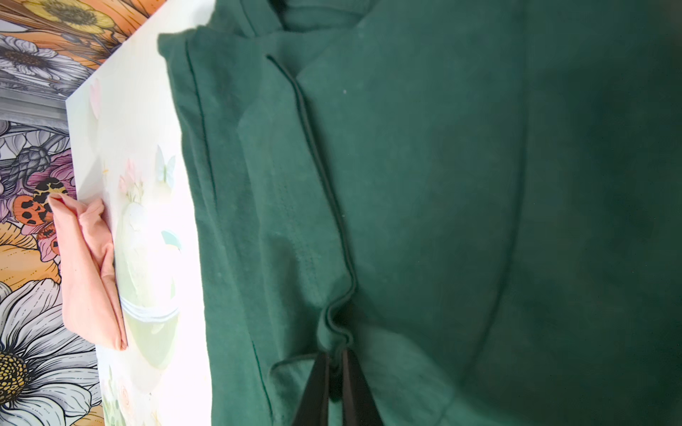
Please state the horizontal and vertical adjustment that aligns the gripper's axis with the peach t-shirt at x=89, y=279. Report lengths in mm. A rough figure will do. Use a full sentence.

To center the peach t-shirt at x=89, y=279 on the tool axis, the gripper moves 362 millimetres left and 138 millimetres down.

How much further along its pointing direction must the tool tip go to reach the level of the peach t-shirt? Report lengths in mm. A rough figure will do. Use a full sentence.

The along-axis distance from the fingertips to the peach t-shirt works out to 212 millimetres.

